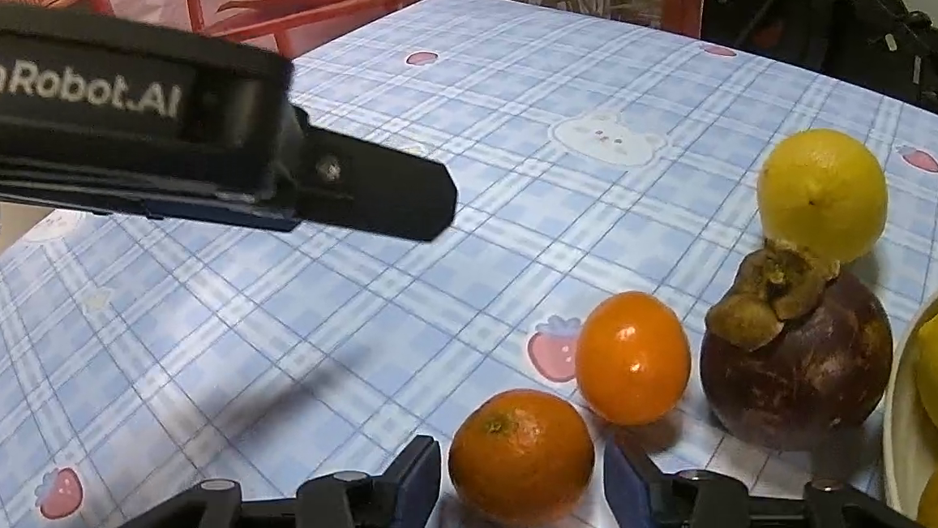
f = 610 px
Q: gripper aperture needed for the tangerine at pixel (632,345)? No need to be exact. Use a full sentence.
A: The span of the tangerine at pixel (632,345) from edge to edge is 0.03 m.
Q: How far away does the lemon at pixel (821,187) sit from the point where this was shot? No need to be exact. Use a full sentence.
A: From the viewpoint of this photo, the lemon at pixel (821,187) is 0.19 m away.
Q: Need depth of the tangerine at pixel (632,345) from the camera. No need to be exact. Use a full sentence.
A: Seen from the camera, the tangerine at pixel (632,345) lies at a depth of 0.17 m.
